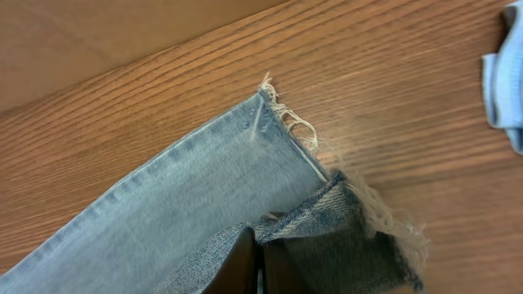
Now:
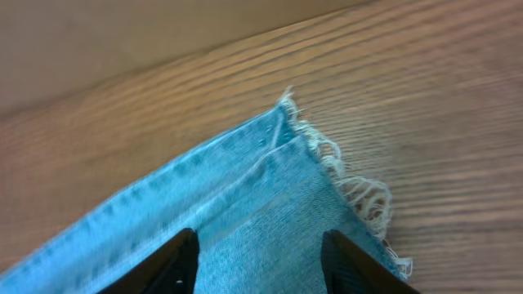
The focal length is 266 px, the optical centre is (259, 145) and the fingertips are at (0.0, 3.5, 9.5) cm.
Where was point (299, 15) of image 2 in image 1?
[262, 5]
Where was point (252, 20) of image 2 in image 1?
[217, 12]
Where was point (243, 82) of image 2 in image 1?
[215, 71]
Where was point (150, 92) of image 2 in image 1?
[131, 86]
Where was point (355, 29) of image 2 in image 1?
[312, 14]
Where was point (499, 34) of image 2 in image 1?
[434, 11]
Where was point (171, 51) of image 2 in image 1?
[146, 46]
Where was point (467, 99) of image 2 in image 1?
[409, 70]
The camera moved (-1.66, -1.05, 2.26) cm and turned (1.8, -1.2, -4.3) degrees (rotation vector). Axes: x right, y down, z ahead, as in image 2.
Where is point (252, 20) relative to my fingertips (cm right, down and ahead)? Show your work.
In image 1: (217, 12)
Lens distortion: small
Without the rotation = (217, 12) rotated by (-1.8, 1.2, 4.3) degrees = (233, 20)
Shift in x = 233 − 252 = -19 px
Pixels from centre = 233 − 259 = -26 px
Depth = (focal length × move right − pixels from centre × move ahead) ÷ shift = (266 × (-1.66) − (-26) × 2.26) ÷ (-19) = (-441.56 − (-58.76)) ÷ (-19) = -382.8 ÷ (-19) = 20.1 cm
Right of the camera = (x − centre x) × depth ÷ focal length = (252 − 259) × 20.1 ÷ 266 = -0.5 cm
Down from the camera = (y − centre y) × depth ÷ focal length = (20 − 145) × 20.1 ÷ 266 = -9.4 cm
From the fingertips = (right, down, depth) − fingertips = (-0.5, -9.4, 20.1) − (0.0, 3.5, 9.5) = (-0.5, -12.9, 10.6) cm
Is that point where the fingertips would close? no
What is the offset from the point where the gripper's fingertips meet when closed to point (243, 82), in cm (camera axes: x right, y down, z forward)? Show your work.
In image 1: (215, 71)
Lens distortion: small
Without the rotation = (215, 71) rotated by (-1.8, 1.2, 4.3) degrees = (226, 77)
Shift in x = 226 − 243 = -17 px
Pixels from centre = 226 − 259 = -33 px
Depth = (focal length × move right − pixels from centre × move ahead) ÷ shift = (266 × (-1.66) − (-33) × 2.26) ÷ (-17) = (-441.56 − (-74.58)) ÷ (-17) = -366.98 ÷ (-17) = 21.6 cm
Right of the camera = (x − centre x) × depth ÷ focal length = (243 − 259) × 21.6 ÷ 266 = -1.3 cm
Down from the camera = (y − centre y) × depth ÷ focal length = (82 − 145) × 21.6 ÷ 266 = -5.1 cm
From the fingertips = (right, down, depth) − fingertips = (-1.3, -5.1, 21.6) − (0.0, 3.5, 9.5) = (-1.3, -8.6, 12.1) cm
Is that point where the fingertips would close? no
